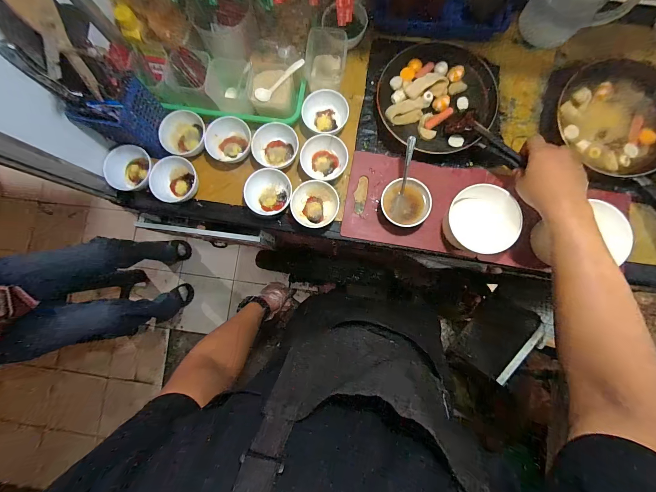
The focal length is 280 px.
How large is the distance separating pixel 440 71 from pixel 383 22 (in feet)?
0.52

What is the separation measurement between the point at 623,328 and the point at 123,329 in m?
1.65

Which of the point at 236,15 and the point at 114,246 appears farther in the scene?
the point at 114,246

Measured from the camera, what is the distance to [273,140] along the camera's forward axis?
601mm

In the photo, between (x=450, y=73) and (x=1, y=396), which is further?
(x=1, y=396)

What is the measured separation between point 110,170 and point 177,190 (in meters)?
0.13

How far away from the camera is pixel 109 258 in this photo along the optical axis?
4.064 ft

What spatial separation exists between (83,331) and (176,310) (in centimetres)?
37.9

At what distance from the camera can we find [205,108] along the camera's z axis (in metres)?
0.67

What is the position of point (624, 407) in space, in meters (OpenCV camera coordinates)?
(0.313, 0.170, 0.299)

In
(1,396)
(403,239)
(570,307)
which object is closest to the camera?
(570,307)

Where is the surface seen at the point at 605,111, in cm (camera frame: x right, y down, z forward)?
(56.2, -27.2, 57.2)

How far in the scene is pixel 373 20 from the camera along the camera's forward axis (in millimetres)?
586

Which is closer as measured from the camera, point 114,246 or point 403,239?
point 403,239

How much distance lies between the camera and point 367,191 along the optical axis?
0.59 metres

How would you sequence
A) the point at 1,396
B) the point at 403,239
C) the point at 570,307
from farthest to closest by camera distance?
the point at 1,396 > the point at 403,239 > the point at 570,307

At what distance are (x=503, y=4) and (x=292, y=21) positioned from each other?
0.43 metres

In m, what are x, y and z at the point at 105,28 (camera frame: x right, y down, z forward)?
(-0.415, -0.405, 0.525)

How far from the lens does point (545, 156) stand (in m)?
0.42

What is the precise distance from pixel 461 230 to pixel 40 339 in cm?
143.3

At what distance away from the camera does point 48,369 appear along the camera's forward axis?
1.10m

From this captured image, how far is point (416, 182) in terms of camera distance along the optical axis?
54.2 cm

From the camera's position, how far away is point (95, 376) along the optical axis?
4.132 feet
